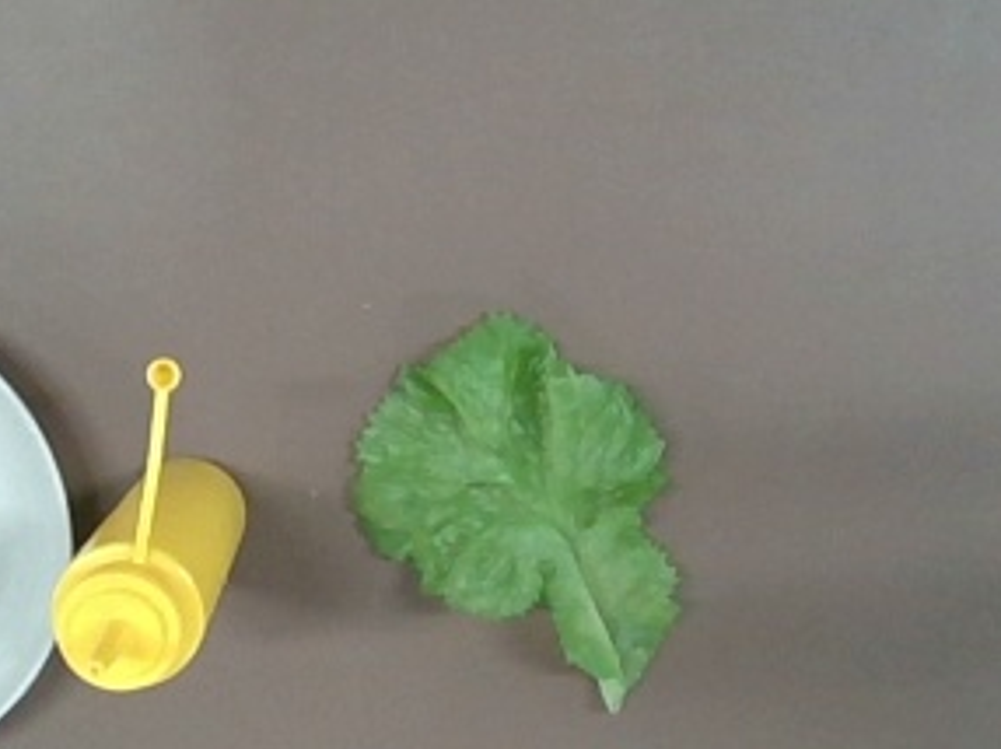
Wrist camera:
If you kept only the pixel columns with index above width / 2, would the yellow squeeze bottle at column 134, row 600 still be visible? no
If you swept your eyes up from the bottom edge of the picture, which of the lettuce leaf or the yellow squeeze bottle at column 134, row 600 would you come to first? the yellow squeeze bottle
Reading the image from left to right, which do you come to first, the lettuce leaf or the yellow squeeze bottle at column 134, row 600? the yellow squeeze bottle
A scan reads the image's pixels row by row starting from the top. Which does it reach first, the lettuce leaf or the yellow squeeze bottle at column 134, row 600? the lettuce leaf
